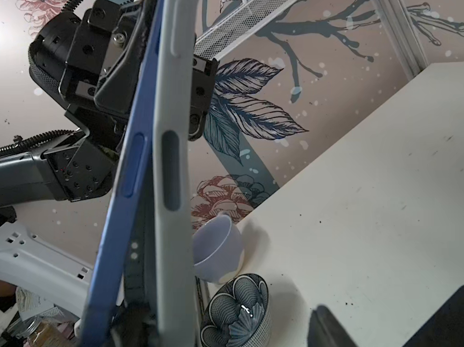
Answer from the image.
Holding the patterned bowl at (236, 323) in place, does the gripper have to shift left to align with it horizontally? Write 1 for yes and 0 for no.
0
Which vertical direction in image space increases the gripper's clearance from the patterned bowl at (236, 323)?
Up.
